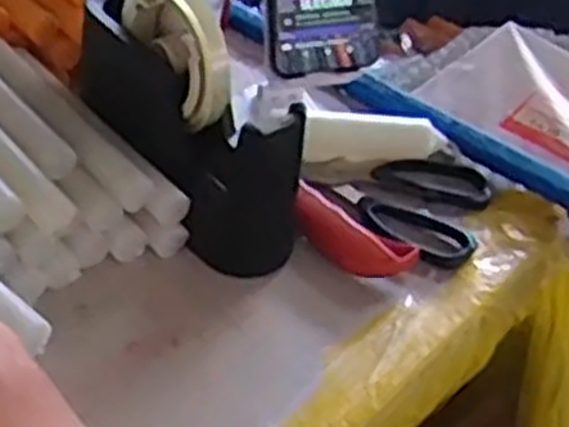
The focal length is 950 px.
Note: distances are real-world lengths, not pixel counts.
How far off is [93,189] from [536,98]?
0.400 metres

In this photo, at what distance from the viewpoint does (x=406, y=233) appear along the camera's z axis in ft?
1.972

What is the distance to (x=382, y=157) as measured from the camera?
66.5cm

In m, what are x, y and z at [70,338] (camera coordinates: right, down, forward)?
(-0.117, 0.068, 0.505)

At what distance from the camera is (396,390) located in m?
0.517

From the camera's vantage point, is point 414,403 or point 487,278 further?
point 487,278

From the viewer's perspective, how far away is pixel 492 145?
2.181 feet

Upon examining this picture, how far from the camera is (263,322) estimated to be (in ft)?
1.763

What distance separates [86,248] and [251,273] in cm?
9.8

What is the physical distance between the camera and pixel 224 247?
1.853ft

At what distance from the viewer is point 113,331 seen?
20.27 inches

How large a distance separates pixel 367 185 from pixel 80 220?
0.649 feet

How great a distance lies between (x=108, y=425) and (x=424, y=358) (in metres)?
0.183

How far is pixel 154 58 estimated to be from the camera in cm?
56.3

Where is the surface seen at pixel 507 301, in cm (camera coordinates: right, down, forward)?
(13.2, 5.3, 59.0)

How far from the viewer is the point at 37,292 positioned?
20.50 inches

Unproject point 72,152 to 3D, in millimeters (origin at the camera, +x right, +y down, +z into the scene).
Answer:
(-125, -36, 549)

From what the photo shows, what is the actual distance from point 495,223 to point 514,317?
0.201 ft

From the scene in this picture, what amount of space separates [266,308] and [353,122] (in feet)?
0.575
